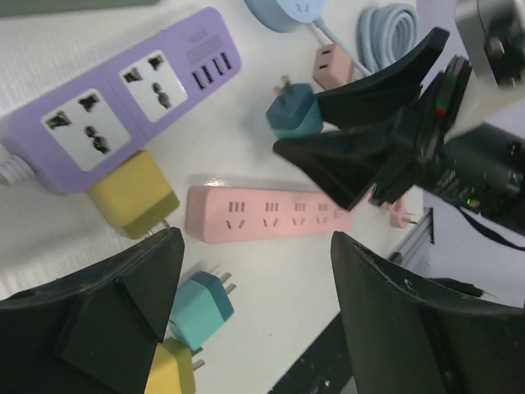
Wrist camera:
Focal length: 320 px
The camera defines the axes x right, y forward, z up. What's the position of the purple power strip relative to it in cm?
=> [-10.1, 16.6, 2.8]
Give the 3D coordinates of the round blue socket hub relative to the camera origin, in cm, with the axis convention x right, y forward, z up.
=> [1.4, 28.9, 16.7]
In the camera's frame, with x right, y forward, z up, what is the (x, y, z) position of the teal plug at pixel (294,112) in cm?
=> [2.1, 23.6, 6.4]
